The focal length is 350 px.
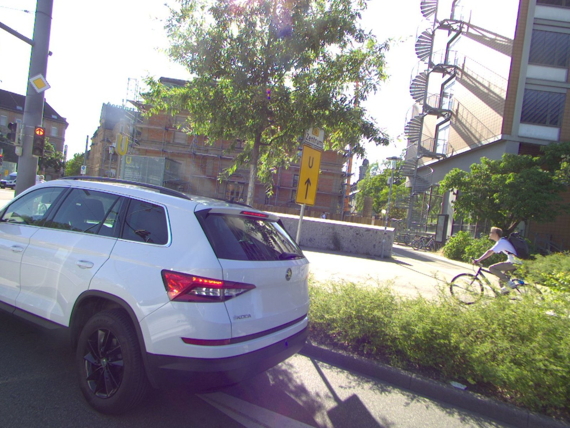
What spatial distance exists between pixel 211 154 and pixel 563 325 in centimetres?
3122

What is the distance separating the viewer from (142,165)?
25553mm

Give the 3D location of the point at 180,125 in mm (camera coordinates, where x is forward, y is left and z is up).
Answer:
(5504, 1645, 1340)

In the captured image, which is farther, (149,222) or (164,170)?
(164,170)

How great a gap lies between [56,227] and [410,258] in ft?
57.2

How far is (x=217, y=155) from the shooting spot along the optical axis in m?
32.6

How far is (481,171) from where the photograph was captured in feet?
70.7

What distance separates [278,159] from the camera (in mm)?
7035

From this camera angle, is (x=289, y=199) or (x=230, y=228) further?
(x=289, y=199)

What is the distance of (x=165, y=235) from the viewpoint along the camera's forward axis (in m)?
2.48

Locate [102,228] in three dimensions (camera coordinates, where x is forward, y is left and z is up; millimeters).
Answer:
(2845, 1500, -117)

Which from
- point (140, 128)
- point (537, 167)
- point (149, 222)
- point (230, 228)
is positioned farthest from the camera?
point (140, 128)

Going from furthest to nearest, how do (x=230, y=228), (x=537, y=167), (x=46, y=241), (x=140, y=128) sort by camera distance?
(x=140, y=128)
(x=537, y=167)
(x=46, y=241)
(x=230, y=228)

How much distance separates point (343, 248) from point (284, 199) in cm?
1891

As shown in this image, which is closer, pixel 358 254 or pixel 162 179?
pixel 358 254

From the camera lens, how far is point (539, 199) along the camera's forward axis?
1788 centimetres

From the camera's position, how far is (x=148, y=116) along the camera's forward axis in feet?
20.5

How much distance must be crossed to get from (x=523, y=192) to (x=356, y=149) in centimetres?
1764

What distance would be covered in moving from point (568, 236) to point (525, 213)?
4372mm

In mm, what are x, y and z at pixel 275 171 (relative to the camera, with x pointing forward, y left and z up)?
(7677, 220, 882)

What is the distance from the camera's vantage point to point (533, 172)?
18484mm

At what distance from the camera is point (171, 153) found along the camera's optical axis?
34.2m

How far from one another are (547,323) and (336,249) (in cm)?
1184
